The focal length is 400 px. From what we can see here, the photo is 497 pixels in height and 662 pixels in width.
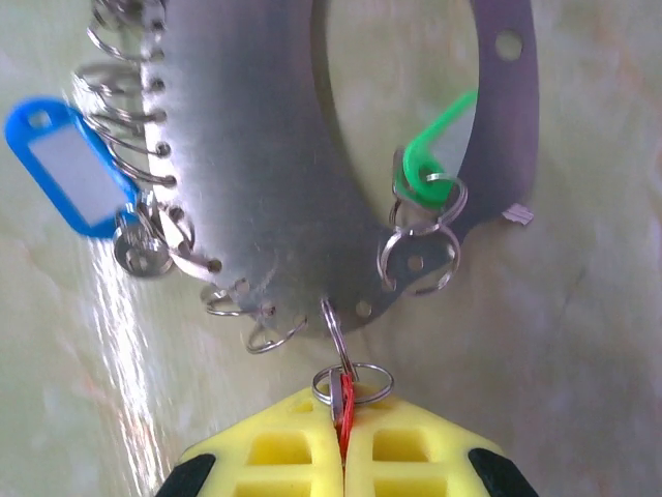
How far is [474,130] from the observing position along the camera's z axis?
0.453 ft

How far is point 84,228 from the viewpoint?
0.406ft

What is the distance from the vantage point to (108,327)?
0.126 metres

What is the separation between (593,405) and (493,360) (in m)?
0.041

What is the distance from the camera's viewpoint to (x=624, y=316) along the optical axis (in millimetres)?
144

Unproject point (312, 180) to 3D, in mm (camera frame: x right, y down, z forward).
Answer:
(-7, -22, 127)

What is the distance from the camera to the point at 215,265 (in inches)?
4.86

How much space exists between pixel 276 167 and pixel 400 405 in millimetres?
79

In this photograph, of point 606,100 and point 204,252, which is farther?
point 606,100

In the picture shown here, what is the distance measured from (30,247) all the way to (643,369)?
0.212 metres

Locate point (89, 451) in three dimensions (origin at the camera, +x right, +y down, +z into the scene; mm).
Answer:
(-77, 64, 125)

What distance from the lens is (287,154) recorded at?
12.7 centimetres

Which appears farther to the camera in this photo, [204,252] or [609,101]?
[609,101]

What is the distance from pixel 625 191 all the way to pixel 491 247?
0.055 meters

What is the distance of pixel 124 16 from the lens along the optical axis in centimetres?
12.7

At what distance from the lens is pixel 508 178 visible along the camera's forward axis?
139mm

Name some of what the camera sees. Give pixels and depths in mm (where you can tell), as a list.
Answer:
- green-tagged key (434, 145): 137 mm
- red-tagged key (345, 399): 81 mm
- blue-tagged key (67, 166): 124 mm
- keyring (333, 333)
